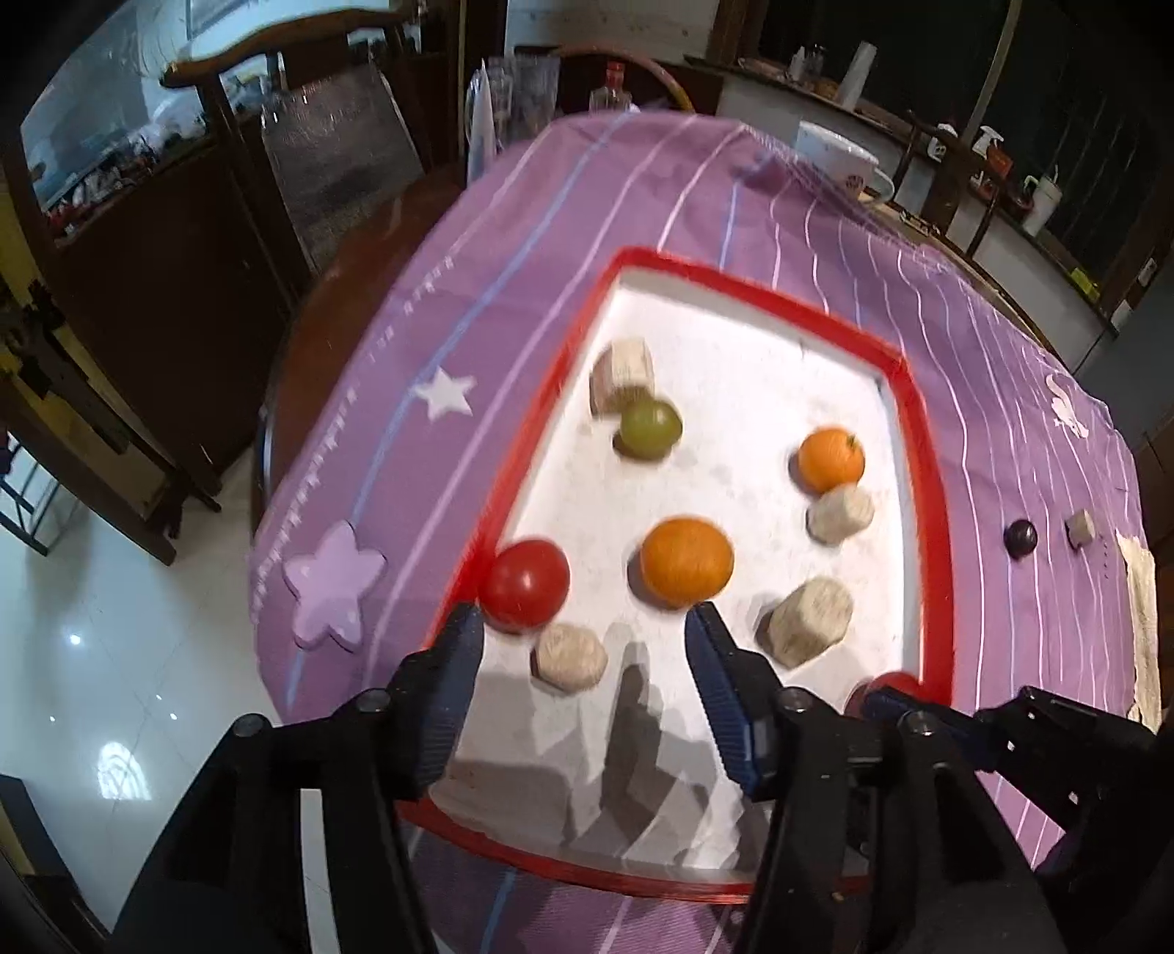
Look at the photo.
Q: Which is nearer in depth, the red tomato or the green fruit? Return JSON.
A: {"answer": "red tomato"}
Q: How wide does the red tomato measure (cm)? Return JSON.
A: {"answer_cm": 2.8}
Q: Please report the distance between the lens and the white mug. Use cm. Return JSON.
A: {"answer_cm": 32.1}
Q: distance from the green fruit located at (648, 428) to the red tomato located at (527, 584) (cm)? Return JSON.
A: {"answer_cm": 8.6}
